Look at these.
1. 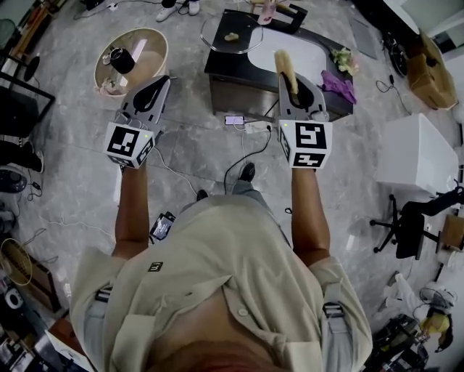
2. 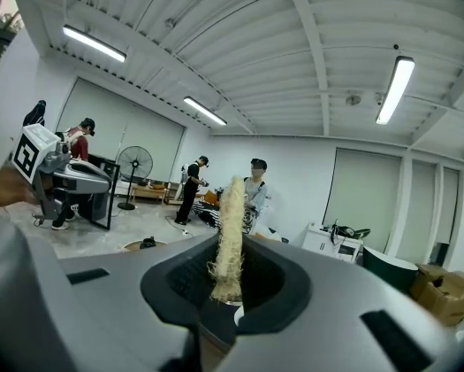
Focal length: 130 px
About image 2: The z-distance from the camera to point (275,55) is 1.15 m.
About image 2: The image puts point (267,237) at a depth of 2.70 m.
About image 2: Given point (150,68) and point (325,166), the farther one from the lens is point (325,166).
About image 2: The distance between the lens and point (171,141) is 4.04 m.
